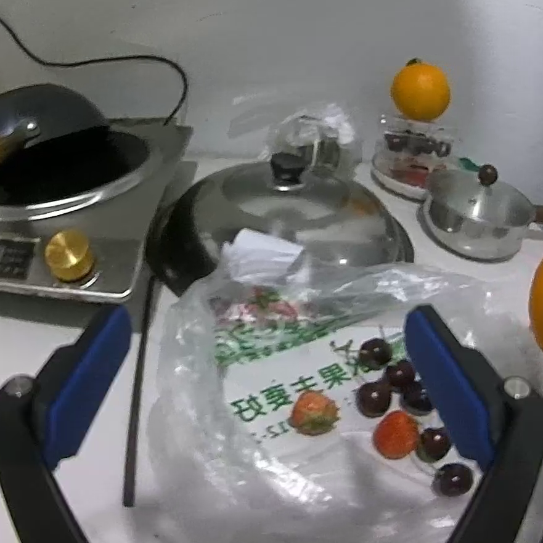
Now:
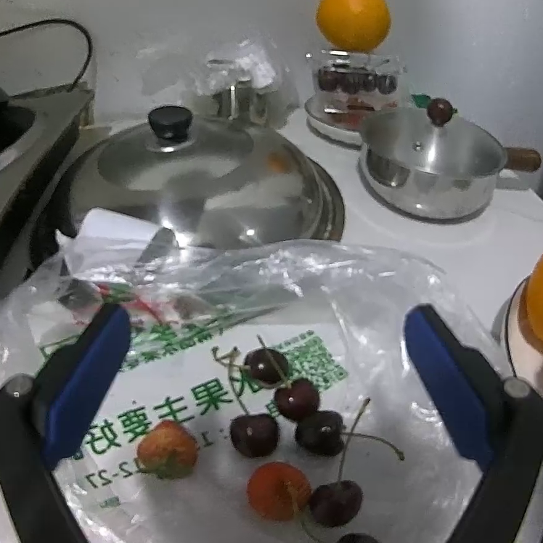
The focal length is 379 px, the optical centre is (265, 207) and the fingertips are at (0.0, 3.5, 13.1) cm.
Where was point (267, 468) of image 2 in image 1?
[389, 419]
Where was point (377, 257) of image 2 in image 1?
[453, 277]
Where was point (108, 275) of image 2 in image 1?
[263, 280]
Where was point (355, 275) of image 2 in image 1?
[442, 287]
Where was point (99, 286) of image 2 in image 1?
[254, 289]
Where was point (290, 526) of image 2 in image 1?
[403, 461]
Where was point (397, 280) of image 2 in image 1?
[468, 292]
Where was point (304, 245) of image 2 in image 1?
[404, 266]
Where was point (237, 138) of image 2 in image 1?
[335, 185]
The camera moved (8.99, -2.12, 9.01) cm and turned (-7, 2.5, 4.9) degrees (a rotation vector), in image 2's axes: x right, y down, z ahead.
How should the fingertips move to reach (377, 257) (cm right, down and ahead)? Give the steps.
In image 1: (453, 277)
Lens distortion: too large to triangulate
Estimated depth: about 23.6 cm
Right of the camera: about 7.3 cm
Down from the camera: about 3.2 cm
From the fingertips = (right, down, depth) - fingertips = (7.3, 3.2, 23.6) - (0.0, 3.5, 13.1) = (7.3, -0.3, 10.5) cm
Between the fingers? no
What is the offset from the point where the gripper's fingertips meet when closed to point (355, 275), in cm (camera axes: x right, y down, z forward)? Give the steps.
In image 1: (442, 287)
Lens distortion: too large to triangulate
Estimated depth: about 22.9 cm
Right of the camera: about 5.7 cm
Down from the camera: about 4.3 cm
From the fingertips = (right, down, depth) - fingertips = (5.7, 4.3, 22.9) - (0.0, 3.5, 13.1) = (5.7, 0.8, 9.8) cm
Between the fingers? no
